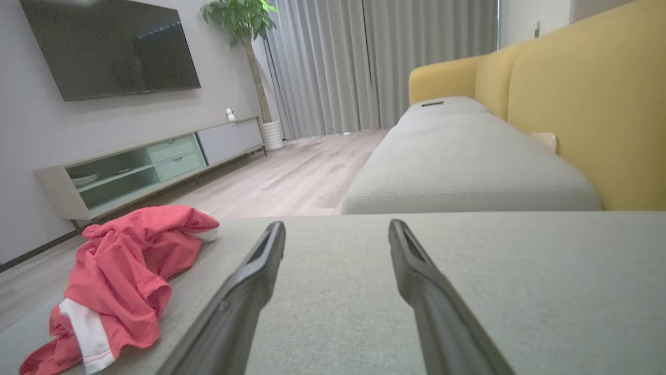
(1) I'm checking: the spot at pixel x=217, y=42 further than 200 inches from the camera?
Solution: no
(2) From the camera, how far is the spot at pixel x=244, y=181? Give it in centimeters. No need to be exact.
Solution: 227 centimeters
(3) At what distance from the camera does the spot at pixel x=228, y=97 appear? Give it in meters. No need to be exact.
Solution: 3.07 meters
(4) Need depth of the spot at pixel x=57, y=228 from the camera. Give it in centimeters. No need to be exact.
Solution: 160 centimeters
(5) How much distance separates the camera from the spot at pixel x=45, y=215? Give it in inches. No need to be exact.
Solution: 61 inches
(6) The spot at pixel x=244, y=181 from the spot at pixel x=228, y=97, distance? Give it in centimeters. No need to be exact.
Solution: 144 centimeters
